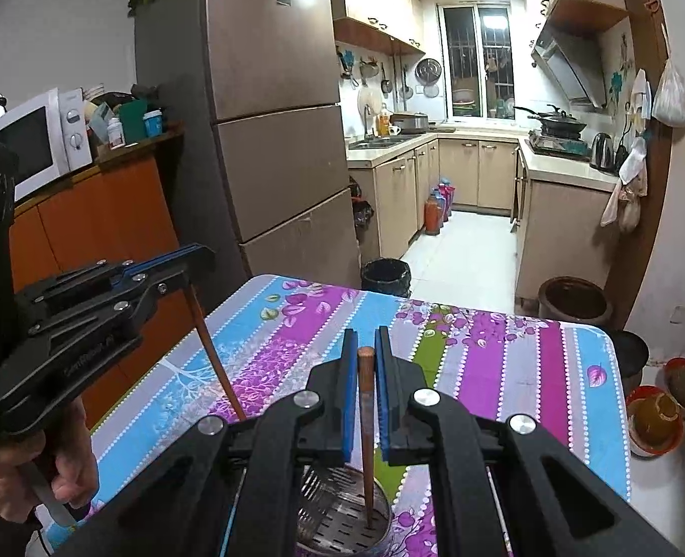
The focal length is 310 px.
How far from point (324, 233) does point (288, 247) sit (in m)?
0.19

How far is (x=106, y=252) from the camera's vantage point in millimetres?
696

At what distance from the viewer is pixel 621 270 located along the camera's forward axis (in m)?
1.00

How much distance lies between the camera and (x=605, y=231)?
105.9cm

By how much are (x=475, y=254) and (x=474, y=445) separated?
7.570 feet

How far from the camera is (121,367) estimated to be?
30.40 inches

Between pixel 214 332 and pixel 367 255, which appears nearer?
pixel 214 332

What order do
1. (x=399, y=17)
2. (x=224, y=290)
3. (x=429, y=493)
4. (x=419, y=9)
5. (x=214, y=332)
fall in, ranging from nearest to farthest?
(x=429, y=493)
(x=214, y=332)
(x=224, y=290)
(x=399, y=17)
(x=419, y=9)

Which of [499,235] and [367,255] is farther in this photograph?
[499,235]

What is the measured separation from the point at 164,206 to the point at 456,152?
8.377ft

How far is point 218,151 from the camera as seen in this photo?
0.72 metres

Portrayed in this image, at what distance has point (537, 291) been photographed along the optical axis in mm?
1439

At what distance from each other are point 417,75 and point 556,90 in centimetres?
145.2

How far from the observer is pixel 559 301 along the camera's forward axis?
4.024ft

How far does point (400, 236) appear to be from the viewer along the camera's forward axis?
207.4cm

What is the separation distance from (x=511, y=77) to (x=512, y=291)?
93.12 inches

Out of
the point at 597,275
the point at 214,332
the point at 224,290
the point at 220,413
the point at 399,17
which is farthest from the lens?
the point at 399,17

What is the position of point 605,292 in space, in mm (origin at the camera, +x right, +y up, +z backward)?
(1356, -92, -1171)

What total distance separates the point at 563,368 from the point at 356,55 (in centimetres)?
265.0

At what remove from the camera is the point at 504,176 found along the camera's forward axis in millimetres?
2429

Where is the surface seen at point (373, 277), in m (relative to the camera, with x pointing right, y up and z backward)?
(0.168, 0.005, -1.669)

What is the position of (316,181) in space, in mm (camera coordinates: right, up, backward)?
(-94, 335, -1041)

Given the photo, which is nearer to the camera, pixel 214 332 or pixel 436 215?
pixel 214 332
